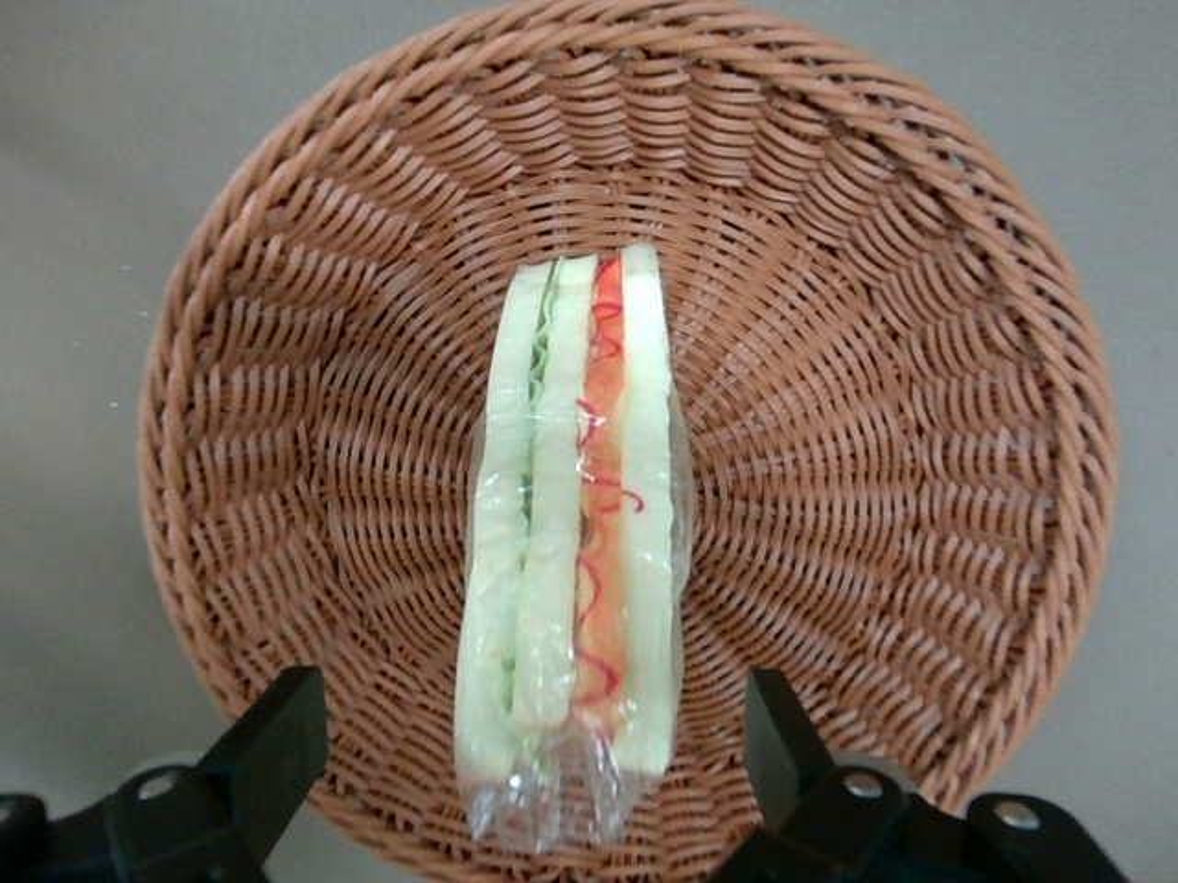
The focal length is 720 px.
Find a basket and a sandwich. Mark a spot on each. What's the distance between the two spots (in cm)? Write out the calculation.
Basket: at (921, 368), depth ~ 23.7 cm
Sandwich: at (575, 554), depth ~ 16.6 cm
Gap across the image ~ 12.4 cm
Depth gap = 23.7 - 16.6 = 7.1 cm
Straight-line distance = sqrt(gap across the image**2 + depth gap**2) = sqrt(12.4**2 + 7.1**2) = 14.3 cm
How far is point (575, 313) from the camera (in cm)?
20.3
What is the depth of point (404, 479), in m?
0.260
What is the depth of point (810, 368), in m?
0.239
